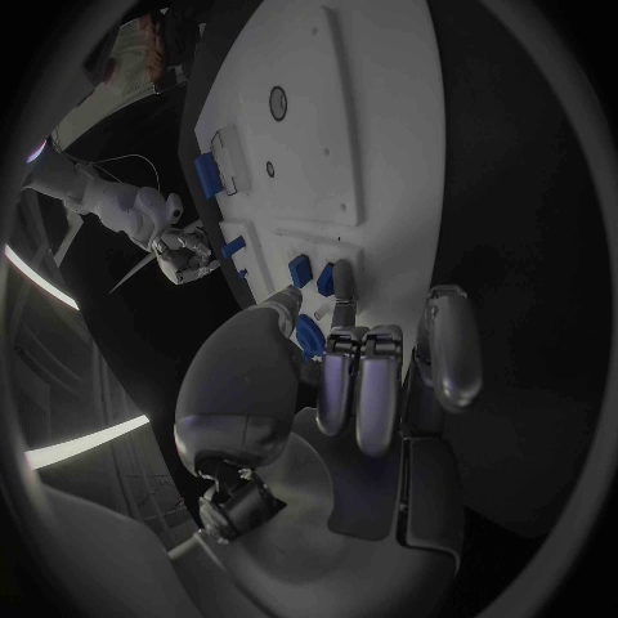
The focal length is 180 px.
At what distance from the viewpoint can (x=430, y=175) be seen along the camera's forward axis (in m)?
0.07

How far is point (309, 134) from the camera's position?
98 millimetres

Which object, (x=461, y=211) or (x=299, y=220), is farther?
(x=299, y=220)

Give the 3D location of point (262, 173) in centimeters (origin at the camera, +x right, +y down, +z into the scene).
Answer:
(-5.2, -11.3, 15.6)

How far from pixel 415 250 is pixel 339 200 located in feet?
0.19

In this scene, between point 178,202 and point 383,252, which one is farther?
point 178,202

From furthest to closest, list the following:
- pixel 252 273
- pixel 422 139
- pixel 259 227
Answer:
pixel 252 273 > pixel 259 227 > pixel 422 139

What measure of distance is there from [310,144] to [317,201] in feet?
0.12

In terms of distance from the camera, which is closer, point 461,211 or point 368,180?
point 461,211

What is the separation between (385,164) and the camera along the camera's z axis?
0.08 m

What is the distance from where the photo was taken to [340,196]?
10.9 centimetres

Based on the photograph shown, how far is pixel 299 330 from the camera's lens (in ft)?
0.84

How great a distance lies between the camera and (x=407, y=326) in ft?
0.43

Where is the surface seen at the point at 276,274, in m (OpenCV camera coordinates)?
(-0.056, -0.044, 0.269)

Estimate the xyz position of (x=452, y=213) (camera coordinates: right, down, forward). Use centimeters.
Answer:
(7.7, -4.3, 7.3)

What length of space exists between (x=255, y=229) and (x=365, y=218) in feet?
0.61

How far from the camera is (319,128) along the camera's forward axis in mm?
91

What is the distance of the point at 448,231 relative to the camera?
7.9cm

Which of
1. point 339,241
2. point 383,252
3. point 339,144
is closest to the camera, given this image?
point 339,144

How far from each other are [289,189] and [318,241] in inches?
1.83

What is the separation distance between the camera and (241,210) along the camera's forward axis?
0.25m

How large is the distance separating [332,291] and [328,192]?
6.6 centimetres

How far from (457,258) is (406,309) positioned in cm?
5.2
